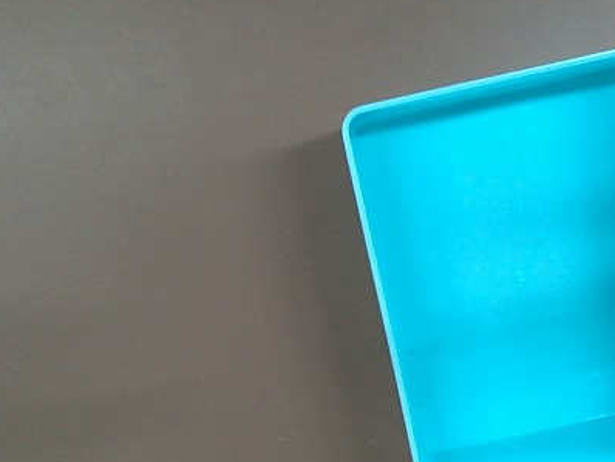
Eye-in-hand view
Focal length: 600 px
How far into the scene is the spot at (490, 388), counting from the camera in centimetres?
About 50.5 cm from the camera.
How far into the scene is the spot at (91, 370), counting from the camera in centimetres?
About 51.9 cm from the camera.
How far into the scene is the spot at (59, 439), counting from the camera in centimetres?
About 53.2 cm from the camera.
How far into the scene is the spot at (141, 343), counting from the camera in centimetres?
About 51.3 cm from the camera.
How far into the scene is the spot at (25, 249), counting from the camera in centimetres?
About 50.3 cm from the camera.
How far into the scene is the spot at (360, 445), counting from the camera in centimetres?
About 52.0 cm from the camera.
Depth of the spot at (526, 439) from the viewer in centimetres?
Its depth is about 50.5 cm.
